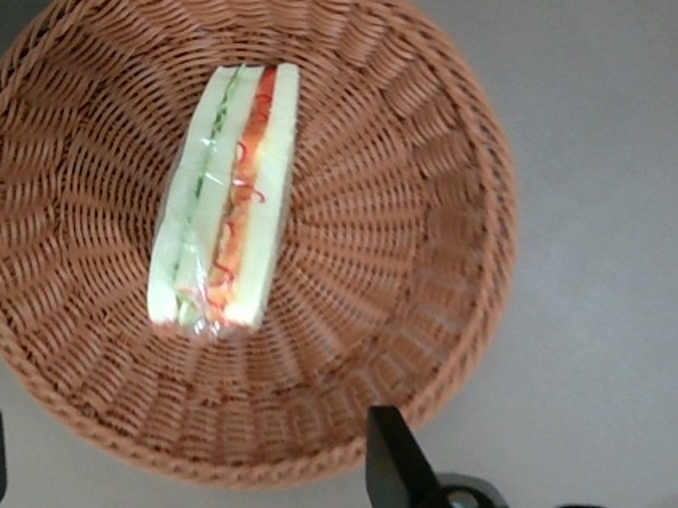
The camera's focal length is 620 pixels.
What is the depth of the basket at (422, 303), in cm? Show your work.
Physical size ~ 28.9 cm
Opposite edges: (2, 353), (468, 71)
Size in pixels = sqrt((468 - 2)**2 + (353 - 71)**2) = 545 px
Distance from the camera = focal length * physical size / size in pixels = 620 * 28.9 / 545 = 32.9 cm
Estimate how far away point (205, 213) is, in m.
0.274
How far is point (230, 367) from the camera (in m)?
0.382
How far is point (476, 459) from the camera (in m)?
0.402
